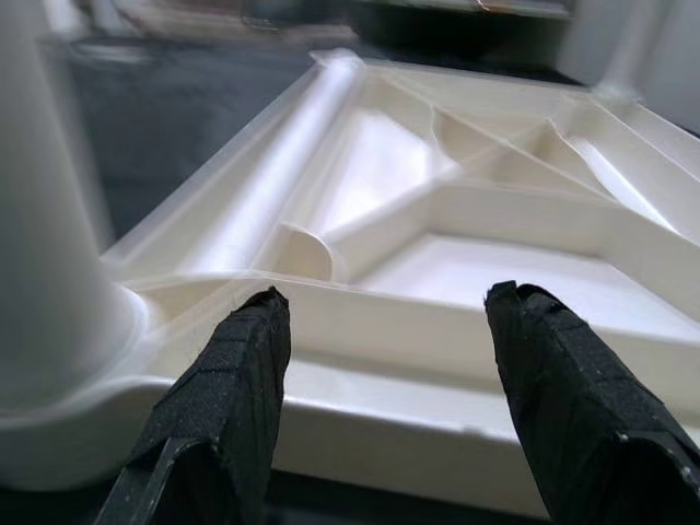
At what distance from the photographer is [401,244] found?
0.223 meters

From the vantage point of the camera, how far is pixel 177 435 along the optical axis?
60 mm

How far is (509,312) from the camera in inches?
3.65

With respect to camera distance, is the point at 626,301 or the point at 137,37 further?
the point at 137,37

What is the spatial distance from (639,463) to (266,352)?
59 millimetres

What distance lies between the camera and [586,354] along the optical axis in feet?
0.237

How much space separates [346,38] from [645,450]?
0.955m

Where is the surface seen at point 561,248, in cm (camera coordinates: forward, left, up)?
(24.1, -11.3, 0.5)

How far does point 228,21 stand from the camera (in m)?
0.951

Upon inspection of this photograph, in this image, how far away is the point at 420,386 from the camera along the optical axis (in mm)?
149

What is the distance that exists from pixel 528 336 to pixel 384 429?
4.9 cm

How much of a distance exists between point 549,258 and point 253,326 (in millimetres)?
196

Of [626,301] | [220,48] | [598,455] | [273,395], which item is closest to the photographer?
[598,455]

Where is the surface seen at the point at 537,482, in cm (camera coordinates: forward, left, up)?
(7.9, -3.3, -4.0)

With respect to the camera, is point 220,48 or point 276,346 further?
point 220,48

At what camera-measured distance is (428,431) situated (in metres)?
0.111

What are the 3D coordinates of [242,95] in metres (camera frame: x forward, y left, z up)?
(0.494, 0.121, 0.179)

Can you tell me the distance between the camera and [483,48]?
2.852ft

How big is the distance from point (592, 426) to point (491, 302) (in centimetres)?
3.9

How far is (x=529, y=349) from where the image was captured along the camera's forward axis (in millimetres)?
83

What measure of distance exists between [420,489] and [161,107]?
433mm

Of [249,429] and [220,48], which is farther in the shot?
[220,48]

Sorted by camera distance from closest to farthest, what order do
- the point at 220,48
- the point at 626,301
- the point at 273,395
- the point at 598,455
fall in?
the point at 598,455, the point at 273,395, the point at 626,301, the point at 220,48
